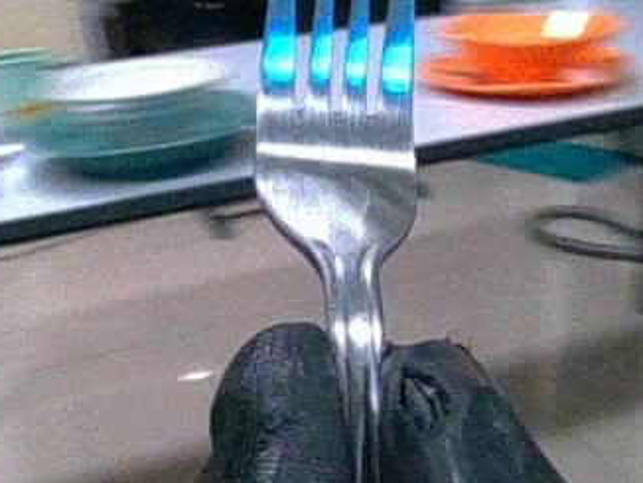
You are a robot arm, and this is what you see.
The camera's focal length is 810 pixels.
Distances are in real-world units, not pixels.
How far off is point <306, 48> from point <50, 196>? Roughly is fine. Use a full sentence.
From point <50, 196> to point <306, 48> it is 550 millimetres.
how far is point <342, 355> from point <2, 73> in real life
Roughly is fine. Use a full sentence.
Between point <2, 73> and point <342, 355>, the distance is 747 millimetres.
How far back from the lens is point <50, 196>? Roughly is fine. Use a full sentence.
Measured from the camera, point <50, 196> is 638 millimetres away.
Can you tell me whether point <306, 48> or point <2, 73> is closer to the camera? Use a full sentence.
The nearer to the camera, of point <306, 48> and point <2, 73>, is point <306, 48>.
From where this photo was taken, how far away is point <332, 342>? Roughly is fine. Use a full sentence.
The distance from the camera to point <332, 342> is 97 millimetres.
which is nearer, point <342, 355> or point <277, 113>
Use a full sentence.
Comparing point <342, 355> with point <277, 113>, the nearer to the camera is point <342, 355>.
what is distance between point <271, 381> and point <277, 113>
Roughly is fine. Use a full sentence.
distance from point <271, 381> to point <277, 113> is roughly 57 millimetres
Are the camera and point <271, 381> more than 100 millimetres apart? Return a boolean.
False
